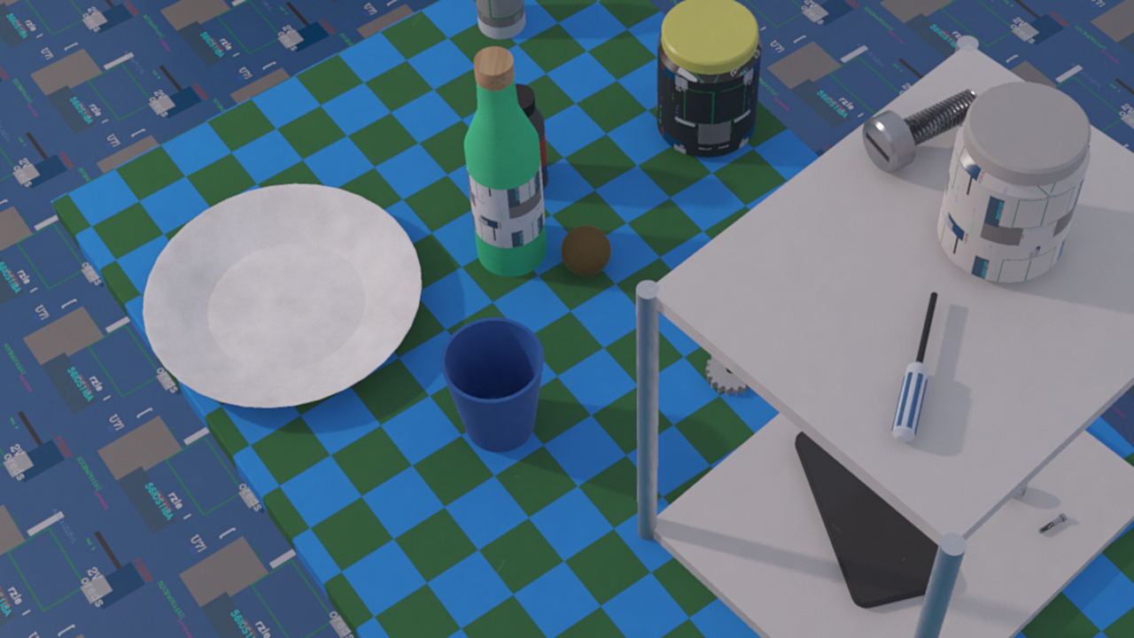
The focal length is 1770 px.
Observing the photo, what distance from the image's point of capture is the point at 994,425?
1.040 meters

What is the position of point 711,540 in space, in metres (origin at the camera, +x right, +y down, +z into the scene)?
(0.110, 0.167, 1.340)

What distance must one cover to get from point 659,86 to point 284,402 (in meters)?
0.428

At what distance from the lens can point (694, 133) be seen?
5.080 feet

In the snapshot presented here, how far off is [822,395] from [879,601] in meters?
0.299

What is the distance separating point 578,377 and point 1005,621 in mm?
388

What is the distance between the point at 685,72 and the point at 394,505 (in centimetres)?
44.0

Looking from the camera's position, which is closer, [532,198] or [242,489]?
[532,198]

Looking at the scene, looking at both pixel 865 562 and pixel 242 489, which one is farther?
pixel 242 489

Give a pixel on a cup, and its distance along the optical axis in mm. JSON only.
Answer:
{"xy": [493, 374], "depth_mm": 1416}

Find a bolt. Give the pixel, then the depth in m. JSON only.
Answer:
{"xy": [904, 135], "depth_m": 1.129}

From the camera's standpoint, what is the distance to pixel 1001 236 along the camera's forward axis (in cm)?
105.9

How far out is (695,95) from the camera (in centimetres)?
150.9

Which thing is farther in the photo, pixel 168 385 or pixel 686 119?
pixel 168 385

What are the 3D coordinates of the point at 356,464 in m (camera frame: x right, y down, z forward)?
(-0.167, 0.116, 1.405)

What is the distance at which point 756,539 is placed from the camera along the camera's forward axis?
133.9 centimetres

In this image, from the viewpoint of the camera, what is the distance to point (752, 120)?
1.567m

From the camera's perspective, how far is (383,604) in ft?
4.370

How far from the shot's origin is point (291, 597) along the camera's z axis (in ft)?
6.783
